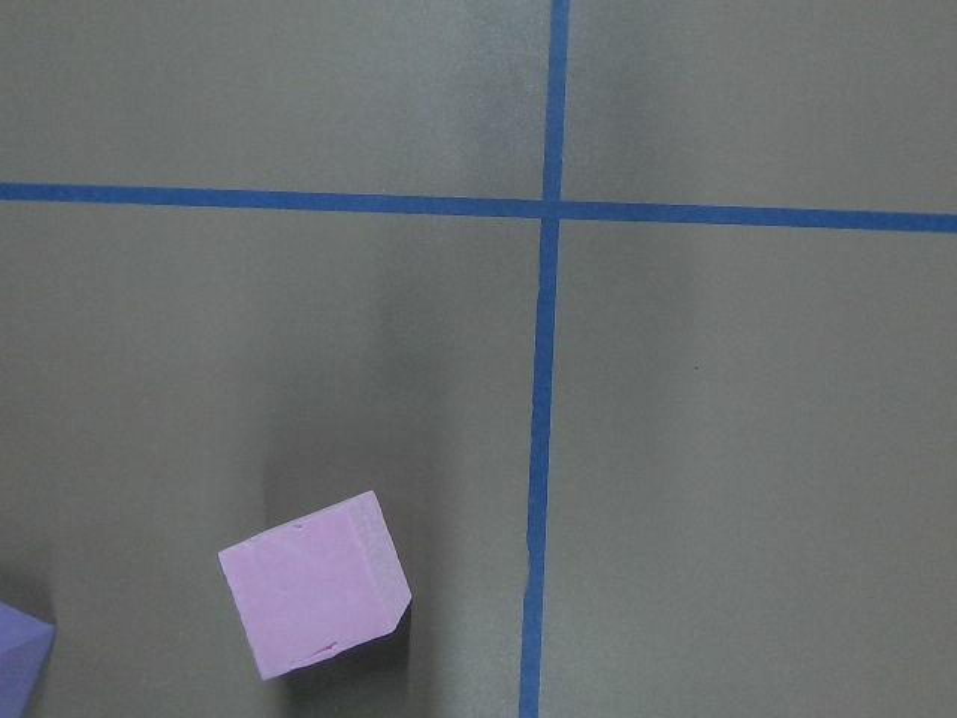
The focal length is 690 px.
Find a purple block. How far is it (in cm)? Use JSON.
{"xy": [317, 584], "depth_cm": 30.5}
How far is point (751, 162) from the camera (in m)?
0.376
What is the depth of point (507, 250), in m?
0.378
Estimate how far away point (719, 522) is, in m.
0.362
